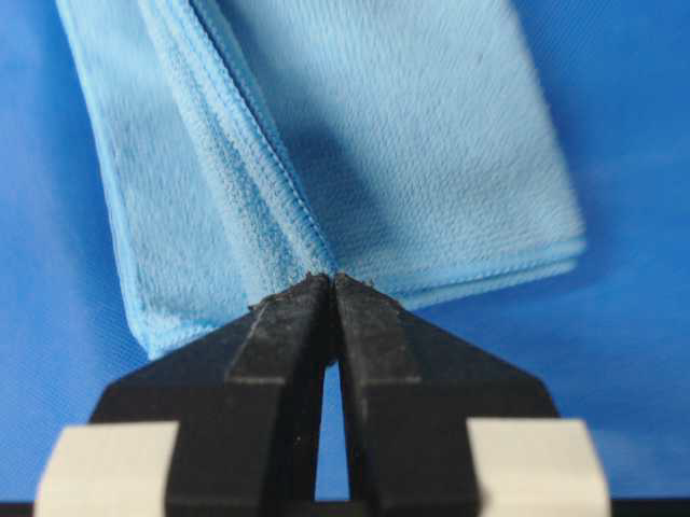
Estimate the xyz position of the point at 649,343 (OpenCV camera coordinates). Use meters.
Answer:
(0.090, 0.022, 0.205)

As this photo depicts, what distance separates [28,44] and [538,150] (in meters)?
0.15

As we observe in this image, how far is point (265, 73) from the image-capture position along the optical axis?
0.20m

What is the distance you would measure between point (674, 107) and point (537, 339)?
0.08 meters

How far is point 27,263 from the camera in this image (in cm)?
21.1

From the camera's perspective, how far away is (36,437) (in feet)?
0.70

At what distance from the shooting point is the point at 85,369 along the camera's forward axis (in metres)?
0.21

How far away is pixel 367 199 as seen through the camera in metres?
0.20

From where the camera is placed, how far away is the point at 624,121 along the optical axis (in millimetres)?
207

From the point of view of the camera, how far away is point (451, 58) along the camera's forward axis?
7.85 inches

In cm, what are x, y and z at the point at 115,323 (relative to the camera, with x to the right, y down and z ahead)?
(-6.7, 1.7, 21.0)

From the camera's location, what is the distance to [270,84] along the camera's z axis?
7.80 inches

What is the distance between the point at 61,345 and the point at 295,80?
0.11 metres

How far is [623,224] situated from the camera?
0.675ft

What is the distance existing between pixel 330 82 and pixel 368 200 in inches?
1.38

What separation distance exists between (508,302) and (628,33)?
8.7 centimetres

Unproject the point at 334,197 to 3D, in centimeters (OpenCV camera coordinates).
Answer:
(-0.2, -2.0, 19.7)

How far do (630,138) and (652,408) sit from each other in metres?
0.08
